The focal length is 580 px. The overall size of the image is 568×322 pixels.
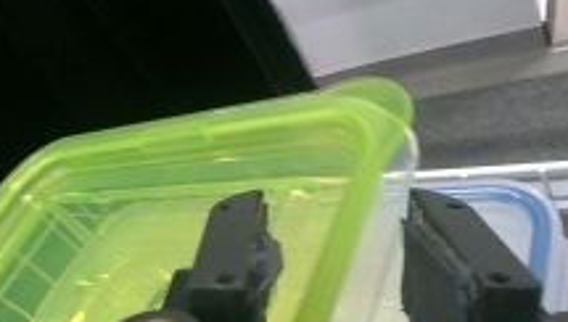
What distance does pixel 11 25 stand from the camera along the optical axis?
4.216 feet

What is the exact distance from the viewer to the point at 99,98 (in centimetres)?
143.3

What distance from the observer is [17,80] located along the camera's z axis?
1.276 m

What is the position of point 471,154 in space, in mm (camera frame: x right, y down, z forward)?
(479, -15, 1470)

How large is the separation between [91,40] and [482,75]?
1.068 metres

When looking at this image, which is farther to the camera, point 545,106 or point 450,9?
point 450,9

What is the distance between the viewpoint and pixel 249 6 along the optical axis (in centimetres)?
159.4

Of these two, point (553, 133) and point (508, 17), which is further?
point (508, 17)

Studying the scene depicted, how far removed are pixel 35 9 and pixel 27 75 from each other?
156 millimetres

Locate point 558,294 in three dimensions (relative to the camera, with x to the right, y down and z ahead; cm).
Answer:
(6.8, 3.3, 14.0)

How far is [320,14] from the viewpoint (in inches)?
73.83

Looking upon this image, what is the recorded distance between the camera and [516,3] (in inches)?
63.83

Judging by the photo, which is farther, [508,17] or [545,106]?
[508,17]

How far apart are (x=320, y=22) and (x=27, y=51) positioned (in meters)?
0.933

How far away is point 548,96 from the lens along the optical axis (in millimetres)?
1488

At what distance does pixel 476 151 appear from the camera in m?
1.465

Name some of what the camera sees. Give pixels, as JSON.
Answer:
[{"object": "green-lidded container", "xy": [125, 273]}]

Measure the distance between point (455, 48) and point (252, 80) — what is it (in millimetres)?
651
